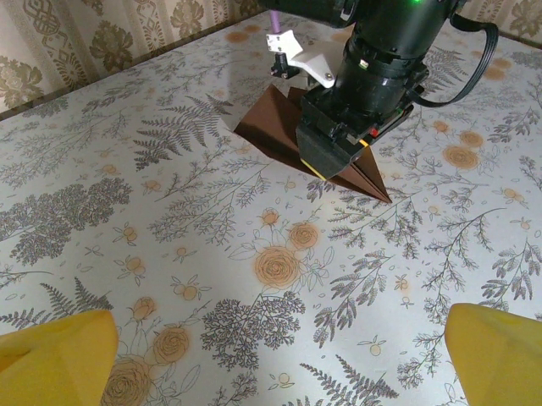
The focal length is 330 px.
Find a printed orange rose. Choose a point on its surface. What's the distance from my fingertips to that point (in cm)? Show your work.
Where the fingertips would meet: pixel (280, 324), depth ≈ 9.4 cm
Printed orange rose: pixel (277, 266), depth ≈ 29.7 cm
Forward = object depth - fingertip depth = 29.7 - 9.4 = 20.3 cm
Right of the fingertips ≈ 0.1 cm
Down from the fingertips ≈ 2.2 cm
Straight-line distance = √(forward² + right² + down²) = √(20.3² + 0.1² + 2.2²) = 20.4 cm
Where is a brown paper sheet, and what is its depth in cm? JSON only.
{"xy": [268, 126], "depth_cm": 38.9}
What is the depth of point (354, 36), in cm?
23.8
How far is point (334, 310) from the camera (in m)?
0.272
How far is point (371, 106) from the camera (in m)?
0.262
